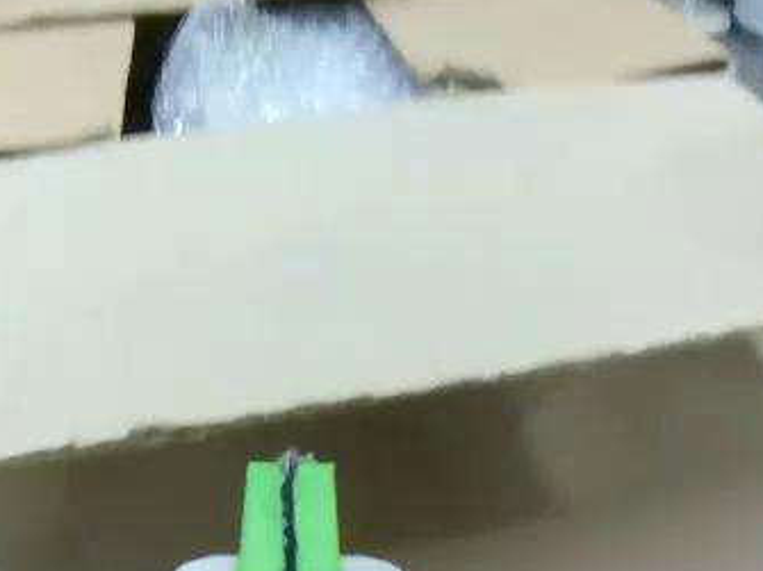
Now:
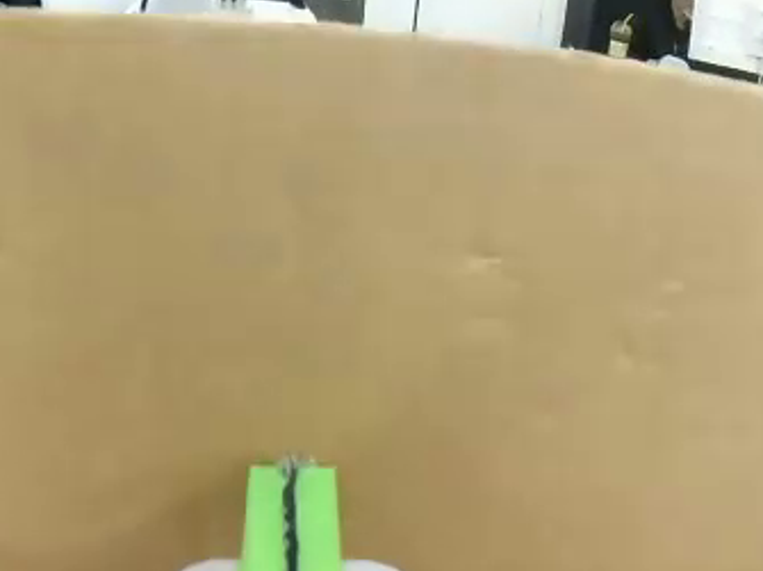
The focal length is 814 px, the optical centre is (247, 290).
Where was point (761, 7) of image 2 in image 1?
out of view
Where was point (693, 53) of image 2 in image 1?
out of view
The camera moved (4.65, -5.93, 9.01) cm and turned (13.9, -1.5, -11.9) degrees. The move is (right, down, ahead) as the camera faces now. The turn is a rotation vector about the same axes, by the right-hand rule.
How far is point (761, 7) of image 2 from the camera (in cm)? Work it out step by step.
Match in image 1: out of view, so can't triangulate
Estimated depth ≈ 231.6 cm
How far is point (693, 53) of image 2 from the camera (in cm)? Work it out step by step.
Match in image 1: out of view, so can't triangulate
Estimated depth ≈ 243.8 cm
